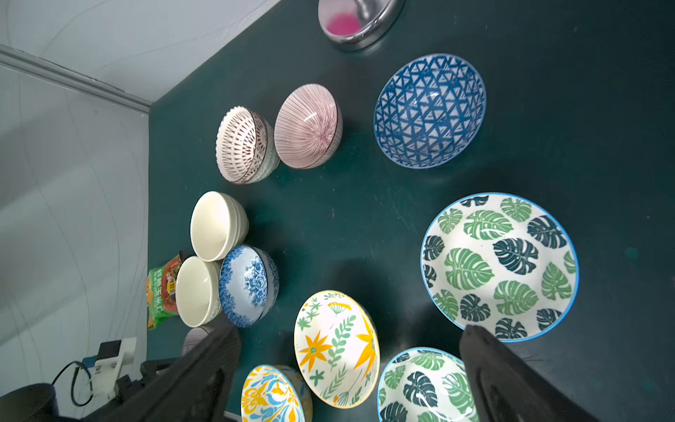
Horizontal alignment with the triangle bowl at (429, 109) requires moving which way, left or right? right
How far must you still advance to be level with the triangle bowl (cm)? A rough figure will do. 25 cm
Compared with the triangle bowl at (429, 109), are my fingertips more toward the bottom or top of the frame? bottom
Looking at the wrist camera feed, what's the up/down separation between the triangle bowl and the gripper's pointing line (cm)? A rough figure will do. up 6 cm
